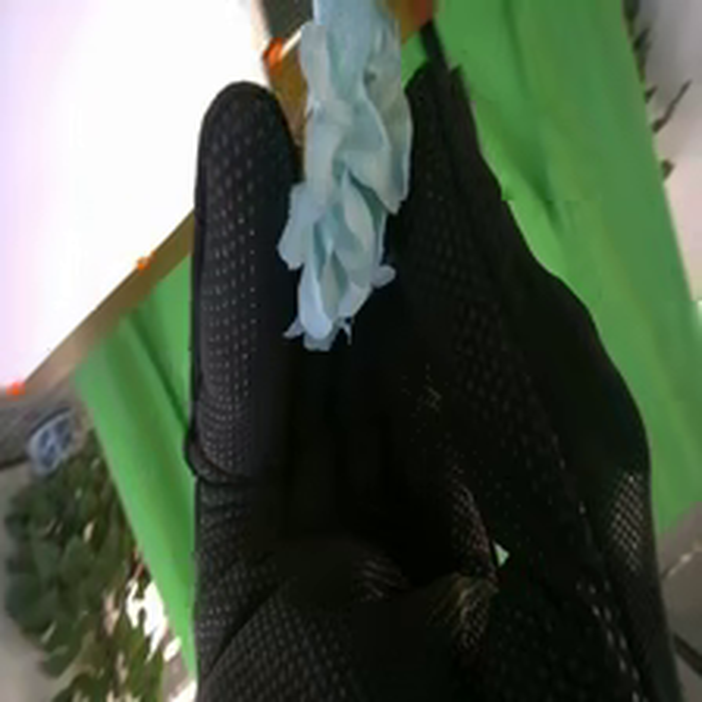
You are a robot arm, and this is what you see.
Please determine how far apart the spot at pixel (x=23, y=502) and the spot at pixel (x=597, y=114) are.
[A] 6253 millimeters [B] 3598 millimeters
B
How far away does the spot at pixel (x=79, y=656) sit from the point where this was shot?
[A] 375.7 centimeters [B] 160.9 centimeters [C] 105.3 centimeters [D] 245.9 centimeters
D
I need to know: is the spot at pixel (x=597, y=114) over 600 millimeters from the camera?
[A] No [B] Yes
B
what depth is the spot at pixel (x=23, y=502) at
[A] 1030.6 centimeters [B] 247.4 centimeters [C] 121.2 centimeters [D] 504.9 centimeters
B
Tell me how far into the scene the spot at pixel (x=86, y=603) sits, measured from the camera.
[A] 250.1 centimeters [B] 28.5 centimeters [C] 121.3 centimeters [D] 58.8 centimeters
A
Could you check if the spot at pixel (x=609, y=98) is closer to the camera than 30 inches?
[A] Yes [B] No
B
